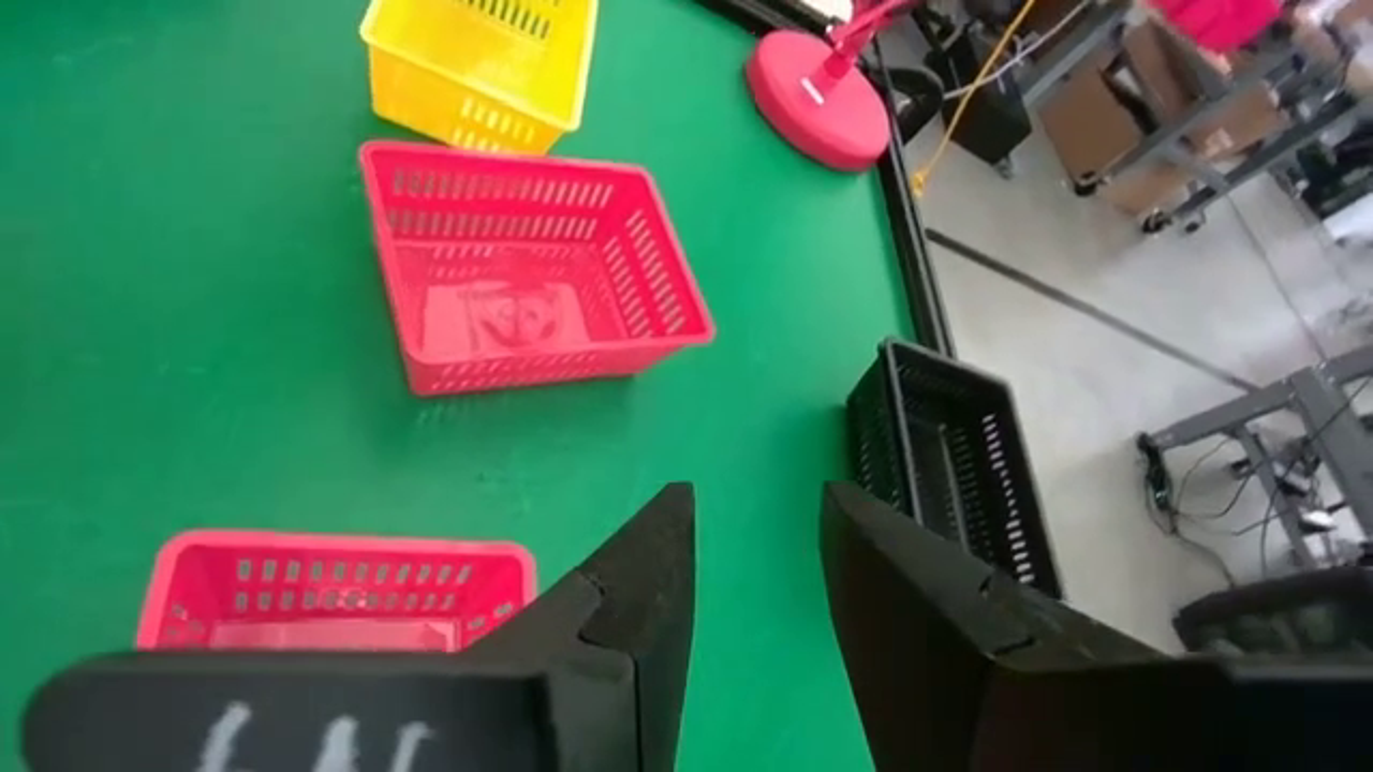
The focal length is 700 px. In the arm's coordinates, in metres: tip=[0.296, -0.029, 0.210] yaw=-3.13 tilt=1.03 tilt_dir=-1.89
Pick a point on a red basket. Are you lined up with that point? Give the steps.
Red basket: pixel (344, 590)
Spot straight below the gripper: (449, 710)
Gap right in the picture ≈ -0.050 m
Gap up in the picture ≈ 0.030 m
Picture right, in the arm's axes = (cos(yaw), sin(yaw)) = (cos(-3.13), sin(-3.13)) = (-1.000, -0.012)
Picture up, in the arm's axes = (-sin(yaw), cos(yaw)) = (0.012, -1.000)
Move = gap right × picture right + gap up × picture up = -0.050 × (-1.000, -0.012) + 0.030 × (0.012, -1.000) = (0.050, -0.029) m
New position = tip + move = (0.296, -0.029) + (0.050, -0.029) = (0.346, -0.058) m
Distance to move = √(0.050² + (-0.029)²) = 0.058 m
Lined up (within 0.02 m)? 0.058 ≥ 0.02, so no
